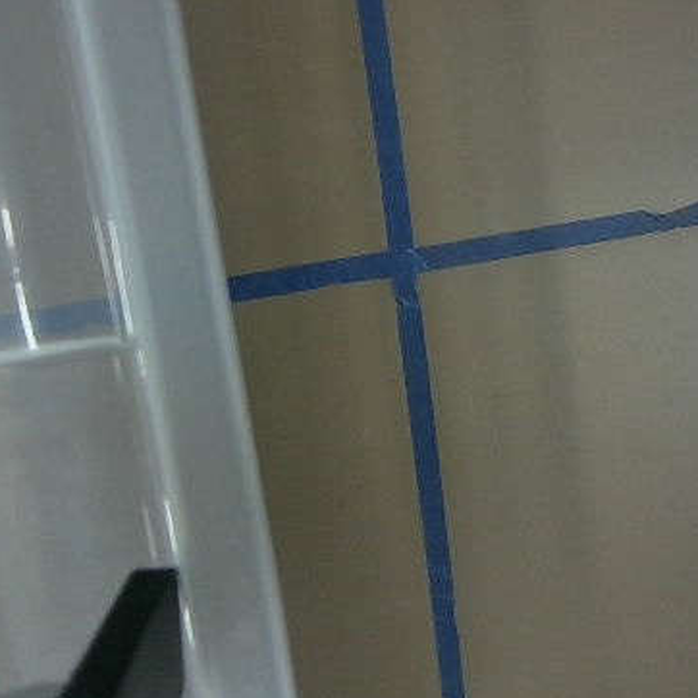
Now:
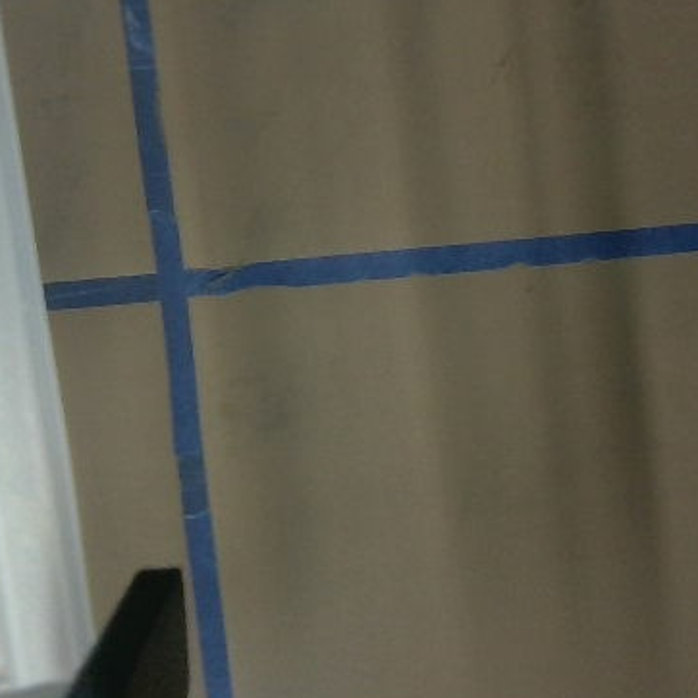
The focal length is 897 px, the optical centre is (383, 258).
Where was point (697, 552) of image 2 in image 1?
[292, 565]
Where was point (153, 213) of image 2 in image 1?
out of view
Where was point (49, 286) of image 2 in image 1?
out of view
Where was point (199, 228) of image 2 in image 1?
out of view
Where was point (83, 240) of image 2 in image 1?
out of view
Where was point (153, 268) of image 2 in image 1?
out of view
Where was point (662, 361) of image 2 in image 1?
[244, 399]
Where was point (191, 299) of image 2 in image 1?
out of view
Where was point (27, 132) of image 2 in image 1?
out of view
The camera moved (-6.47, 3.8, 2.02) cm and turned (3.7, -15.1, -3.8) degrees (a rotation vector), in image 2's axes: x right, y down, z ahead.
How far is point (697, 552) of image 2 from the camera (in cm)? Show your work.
In image 1: (292, 565)
Lens distortion: small
Without the rotation = (292, 565) rotated by (-3.7, 15.1, 3.8) degrees = (508, 634)
Shift in x = 508 − 697 = -189 px
Pixels from centre = 508 − 383 = 125 px
Depth = (focal length × move right − pixels from centre × move ahead) / shift = (897 × (-6.47) − 125 × 2.02) / (-189) = (-5803.59 − 252.5) / (-189) = -6056.09 / (-189) = 32.0 cm
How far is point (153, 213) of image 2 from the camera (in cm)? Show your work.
In image 1: out of view, so can't triangulate
Estimated depth ≈ 31.6 cm
